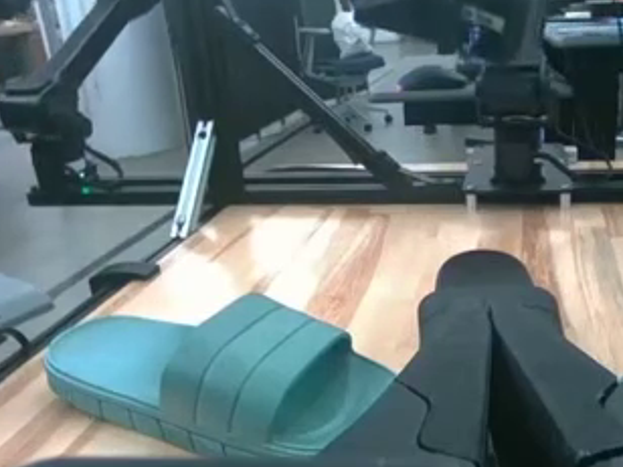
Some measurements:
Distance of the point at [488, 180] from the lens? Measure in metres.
0.756
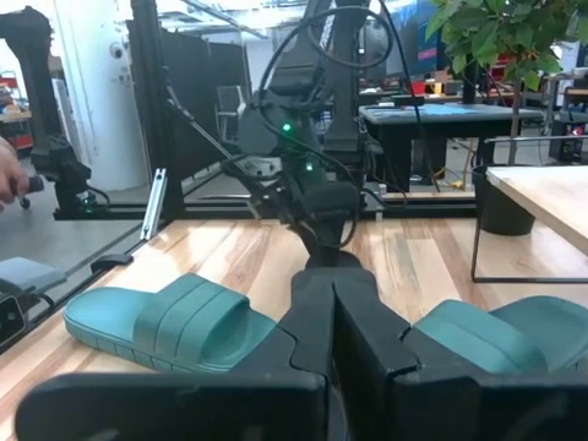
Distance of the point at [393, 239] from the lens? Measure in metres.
0.662
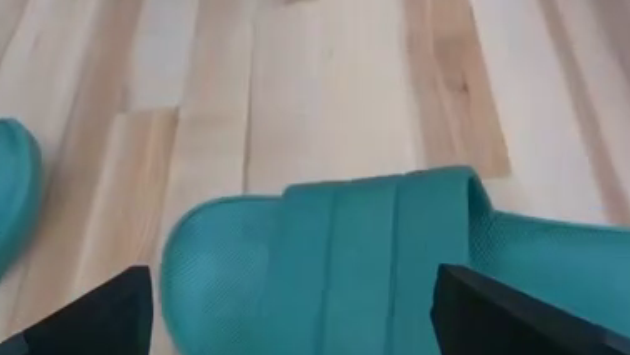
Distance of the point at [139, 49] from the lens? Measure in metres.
0.367
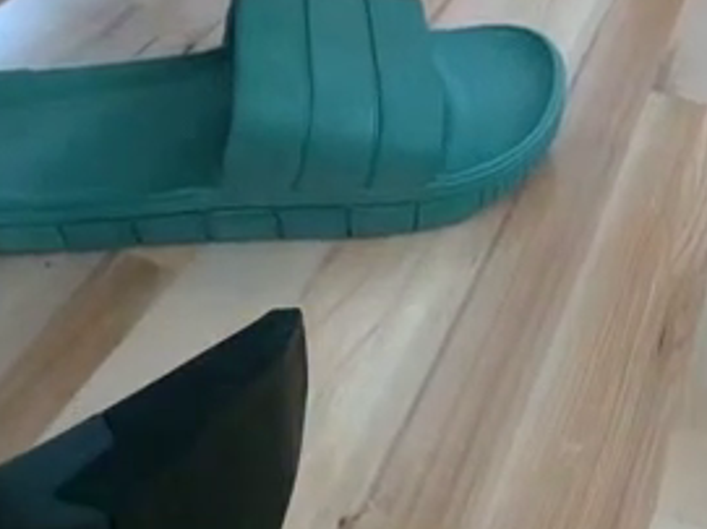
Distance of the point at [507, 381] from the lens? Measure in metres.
0.270
